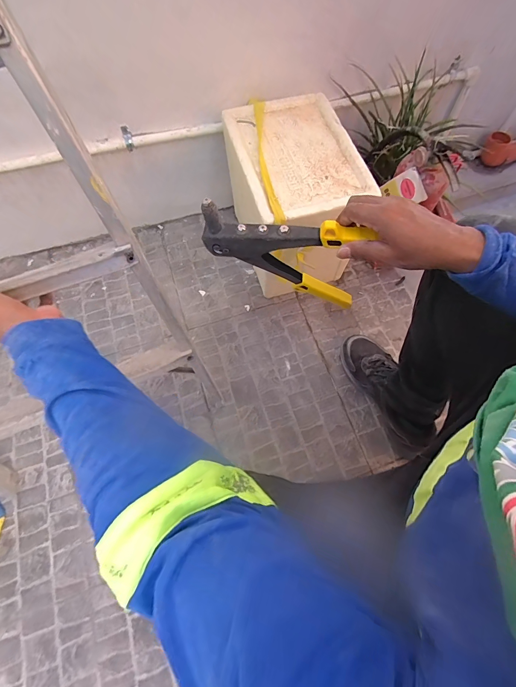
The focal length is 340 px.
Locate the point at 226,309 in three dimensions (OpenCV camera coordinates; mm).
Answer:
(-82, -96, 907)

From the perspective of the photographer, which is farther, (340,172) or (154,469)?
(340,172)

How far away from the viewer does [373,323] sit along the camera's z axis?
0.88 metres

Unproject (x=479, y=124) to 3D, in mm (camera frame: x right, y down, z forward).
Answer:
(666, -659, 927)

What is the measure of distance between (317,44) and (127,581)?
85.2 cm

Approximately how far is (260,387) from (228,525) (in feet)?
2.03

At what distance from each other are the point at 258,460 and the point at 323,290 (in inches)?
17.80

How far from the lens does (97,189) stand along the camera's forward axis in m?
0.36

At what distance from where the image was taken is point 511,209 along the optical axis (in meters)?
1.14

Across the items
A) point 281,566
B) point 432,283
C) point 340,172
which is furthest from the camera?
point 340,172

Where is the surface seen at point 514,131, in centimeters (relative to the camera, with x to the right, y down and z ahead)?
(85.4, -70.6, 102.4)

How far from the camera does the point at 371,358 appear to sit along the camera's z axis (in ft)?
2.61

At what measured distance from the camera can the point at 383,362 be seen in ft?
2.59

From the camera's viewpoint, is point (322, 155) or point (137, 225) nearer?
point (322, 155)

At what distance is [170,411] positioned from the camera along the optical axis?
2.653 ft

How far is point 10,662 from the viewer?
69.1cm

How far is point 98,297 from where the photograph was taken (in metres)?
0.91

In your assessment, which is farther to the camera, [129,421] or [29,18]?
[29,18]

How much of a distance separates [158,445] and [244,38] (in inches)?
28.89

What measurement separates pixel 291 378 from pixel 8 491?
630 mm

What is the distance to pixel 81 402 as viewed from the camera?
30.6cm

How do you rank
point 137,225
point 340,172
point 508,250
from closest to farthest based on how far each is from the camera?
point 508,250 < point 340,172 < point 137,225

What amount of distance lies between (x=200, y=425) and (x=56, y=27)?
0.80 metres
